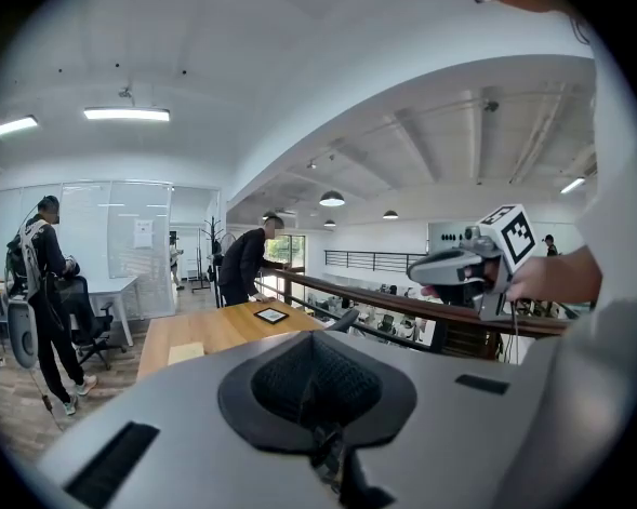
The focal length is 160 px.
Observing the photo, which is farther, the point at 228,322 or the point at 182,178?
the point at 182,178

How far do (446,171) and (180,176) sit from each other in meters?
6.89

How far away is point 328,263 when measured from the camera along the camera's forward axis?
27.866 feet

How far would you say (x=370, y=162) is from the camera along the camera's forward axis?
4193 mm

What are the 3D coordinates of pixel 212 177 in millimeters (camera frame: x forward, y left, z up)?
(2518, 1947, 1434)

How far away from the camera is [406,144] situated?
3210mm

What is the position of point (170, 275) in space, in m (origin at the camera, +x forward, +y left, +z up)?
(2.191, 2.545, -0.355)

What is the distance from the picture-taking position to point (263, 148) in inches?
67.15

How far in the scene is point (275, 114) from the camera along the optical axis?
4.903ft

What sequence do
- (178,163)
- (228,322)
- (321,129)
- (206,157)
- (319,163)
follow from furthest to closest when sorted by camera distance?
(319,163) > (206,157) > (178,163) > (321,129) > (228,322)

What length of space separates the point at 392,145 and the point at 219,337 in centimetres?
464.2

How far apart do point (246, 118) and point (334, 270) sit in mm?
7205

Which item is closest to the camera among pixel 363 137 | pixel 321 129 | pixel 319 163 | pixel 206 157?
pixel 321 129

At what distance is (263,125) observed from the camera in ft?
5.62

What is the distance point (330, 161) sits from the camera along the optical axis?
13.391ft

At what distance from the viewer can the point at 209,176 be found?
2475mm

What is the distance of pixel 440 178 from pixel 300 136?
19.235 feet

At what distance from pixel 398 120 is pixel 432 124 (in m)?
0.75

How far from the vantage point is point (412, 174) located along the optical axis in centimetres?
466.0

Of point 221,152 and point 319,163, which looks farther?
point 319,163

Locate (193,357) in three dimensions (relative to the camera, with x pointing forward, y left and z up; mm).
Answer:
(496, 510, -424)

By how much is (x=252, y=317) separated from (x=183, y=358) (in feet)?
1.83

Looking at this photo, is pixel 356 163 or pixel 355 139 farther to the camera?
pixel 356 163
